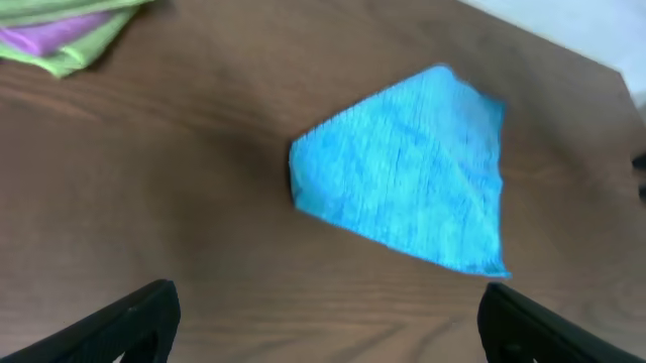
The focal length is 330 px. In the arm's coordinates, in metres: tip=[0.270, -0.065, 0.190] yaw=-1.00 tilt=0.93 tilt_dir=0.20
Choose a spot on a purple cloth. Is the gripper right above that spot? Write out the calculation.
Purple cloth: pixel (38, 39)
Where the gripper would land: (212, 307)
Error right in the image ≈ -0.150 m
Error up in the image ≈ 0.172 m
Image right, in the arm's axes = (cos(yaw), sin(yaw)) = (cos(-1.00), sin(-1.00)) = (0.540, -0.841)
Image up, in the arm's axes = (-sin(yaw), cos(yaw)) = (0.841, 0.540)
Move = error right * image right + error up * image up = -0.150 * (0.540, -0.841) + 0.172 * (0.841, 0.540) = (0.064, 0.219) m
Goal = tip + move = (0.270, -0.065) + (0.064, 0.219) = (0.334, 0.154) m
Length of the move = sqrt(0.064^2 + 0.219^2) = 0.228 m
Lined up (within 0.02 m)? 0.228 >= 0.02, so no
